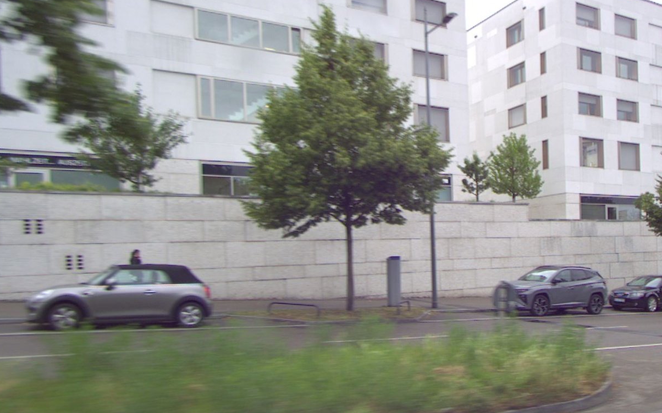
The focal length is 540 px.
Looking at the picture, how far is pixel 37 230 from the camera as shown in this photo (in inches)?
742

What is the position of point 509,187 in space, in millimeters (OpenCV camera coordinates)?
(10980, -1174, 32363)

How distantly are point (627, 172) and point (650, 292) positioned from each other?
19.9 meters

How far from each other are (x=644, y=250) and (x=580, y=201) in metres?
6.01

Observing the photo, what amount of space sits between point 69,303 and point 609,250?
27.0 meters

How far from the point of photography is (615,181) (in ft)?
119

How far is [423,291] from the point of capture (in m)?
24.0

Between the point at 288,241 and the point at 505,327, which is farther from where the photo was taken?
the point at 288,241

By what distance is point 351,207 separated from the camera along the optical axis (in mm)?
18541

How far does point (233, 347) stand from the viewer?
596cm

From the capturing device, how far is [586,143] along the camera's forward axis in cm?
3577

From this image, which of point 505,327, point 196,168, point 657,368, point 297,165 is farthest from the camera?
point 196,168

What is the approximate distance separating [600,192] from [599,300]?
20.1 meters

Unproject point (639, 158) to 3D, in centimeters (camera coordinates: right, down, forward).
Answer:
(2259, -350, 3737)

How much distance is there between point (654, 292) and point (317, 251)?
13539 mm

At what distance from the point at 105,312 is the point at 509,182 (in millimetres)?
25116

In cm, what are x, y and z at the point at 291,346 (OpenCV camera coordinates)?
(-49, 169, 679)

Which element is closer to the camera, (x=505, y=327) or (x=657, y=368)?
(x=505, y=327)

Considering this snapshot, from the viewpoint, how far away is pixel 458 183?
31.0 metres

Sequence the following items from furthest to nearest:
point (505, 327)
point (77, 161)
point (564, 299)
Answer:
1. point (77, 161)
2. point (564, 299)
3. point (505, 327)

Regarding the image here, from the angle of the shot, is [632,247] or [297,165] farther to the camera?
[632,247]

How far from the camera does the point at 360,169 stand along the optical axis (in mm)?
14752

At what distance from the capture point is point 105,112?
607 centimetres
